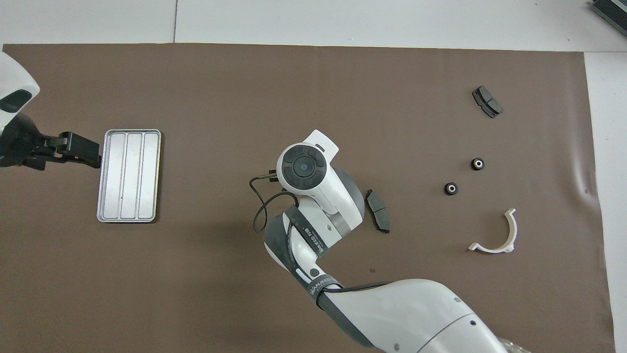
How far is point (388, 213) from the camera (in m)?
0.862
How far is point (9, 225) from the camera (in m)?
0.854
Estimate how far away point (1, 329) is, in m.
0.813
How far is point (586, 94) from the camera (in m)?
0.919
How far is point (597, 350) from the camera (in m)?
0.823
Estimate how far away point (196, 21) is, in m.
0.938
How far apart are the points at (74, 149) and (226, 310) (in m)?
0.530
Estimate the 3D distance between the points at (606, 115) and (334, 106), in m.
0.736
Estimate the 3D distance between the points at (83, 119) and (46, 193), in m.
0.209
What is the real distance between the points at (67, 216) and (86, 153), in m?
0.495
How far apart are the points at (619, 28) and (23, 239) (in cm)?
169.4
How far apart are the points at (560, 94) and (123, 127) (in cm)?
118.9
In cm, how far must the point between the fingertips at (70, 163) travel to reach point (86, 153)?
10.0
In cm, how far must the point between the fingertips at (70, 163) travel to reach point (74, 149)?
11.6
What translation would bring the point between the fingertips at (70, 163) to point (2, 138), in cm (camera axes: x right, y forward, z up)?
3.4, -15.8, 2.3
